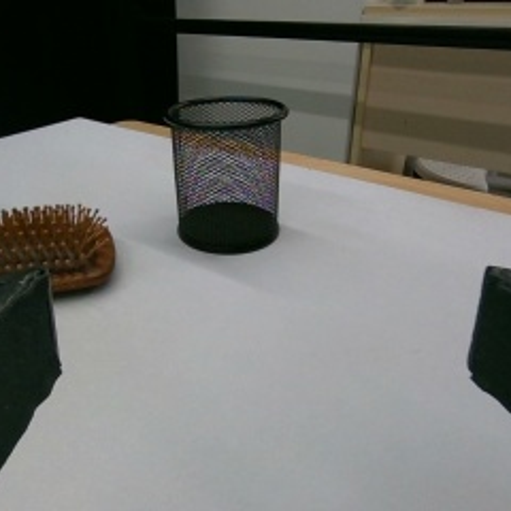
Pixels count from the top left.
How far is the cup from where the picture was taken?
301 millimeters
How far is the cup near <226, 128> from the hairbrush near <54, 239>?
145 millimeters
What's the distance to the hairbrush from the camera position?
331 millimeters
